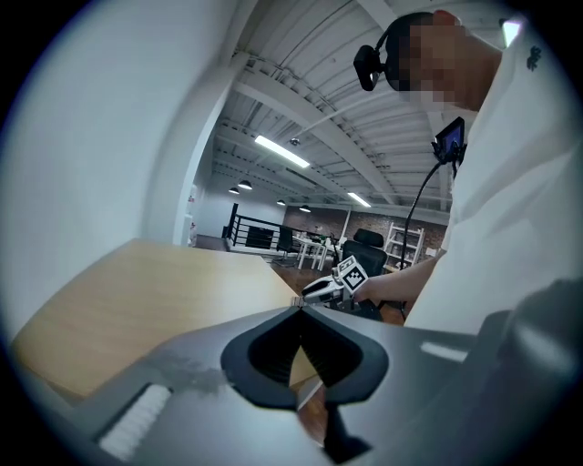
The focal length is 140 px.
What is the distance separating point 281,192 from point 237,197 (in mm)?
1676

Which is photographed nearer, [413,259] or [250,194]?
[413,259]

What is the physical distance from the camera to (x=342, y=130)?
2.08 metres

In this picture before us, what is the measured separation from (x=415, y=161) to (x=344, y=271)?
3.30 m

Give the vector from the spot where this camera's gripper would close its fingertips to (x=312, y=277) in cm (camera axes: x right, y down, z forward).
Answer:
(41.4, 96.1, 308.8)

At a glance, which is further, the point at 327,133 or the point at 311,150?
the point at 311,150

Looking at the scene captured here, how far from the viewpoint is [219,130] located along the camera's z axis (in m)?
2.73

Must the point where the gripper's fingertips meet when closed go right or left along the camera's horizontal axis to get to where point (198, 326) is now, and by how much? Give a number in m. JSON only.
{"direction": "left", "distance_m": 0.301}

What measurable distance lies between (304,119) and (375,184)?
2399 millimetres

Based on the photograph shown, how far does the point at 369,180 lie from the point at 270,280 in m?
3.36

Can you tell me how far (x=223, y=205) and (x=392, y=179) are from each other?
5.60m

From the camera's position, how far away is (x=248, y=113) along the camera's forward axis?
212.5 centimetres

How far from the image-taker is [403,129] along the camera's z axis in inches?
60.14

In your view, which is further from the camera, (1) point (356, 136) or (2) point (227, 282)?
(1) point (356, 136)

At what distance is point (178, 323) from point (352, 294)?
52.9cm

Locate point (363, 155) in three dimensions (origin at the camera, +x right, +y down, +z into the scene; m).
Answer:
(1.467, -1.707, 2.537)

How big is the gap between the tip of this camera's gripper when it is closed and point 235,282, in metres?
0.66

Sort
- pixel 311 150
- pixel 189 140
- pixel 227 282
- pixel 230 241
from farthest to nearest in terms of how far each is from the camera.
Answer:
1. pixel 230 241
2. pixel 311 150
3. pixel 189 140
4. pixel 227 282

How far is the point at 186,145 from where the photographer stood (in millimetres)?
911

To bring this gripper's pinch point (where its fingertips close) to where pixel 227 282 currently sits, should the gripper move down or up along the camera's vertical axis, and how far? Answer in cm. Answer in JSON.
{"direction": "down", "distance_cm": 18.8}

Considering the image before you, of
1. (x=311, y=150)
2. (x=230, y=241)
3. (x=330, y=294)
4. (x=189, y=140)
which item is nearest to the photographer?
(x=330, y=294)

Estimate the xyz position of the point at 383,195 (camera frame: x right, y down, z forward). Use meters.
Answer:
(2.627, -1.176, 3.604)

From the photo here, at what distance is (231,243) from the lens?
380.9cm

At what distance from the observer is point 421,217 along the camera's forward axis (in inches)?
136.50

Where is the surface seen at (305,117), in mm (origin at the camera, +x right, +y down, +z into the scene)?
(150, -1702, 1649)

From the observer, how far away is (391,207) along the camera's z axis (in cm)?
411.3

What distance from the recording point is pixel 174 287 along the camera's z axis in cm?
43.2
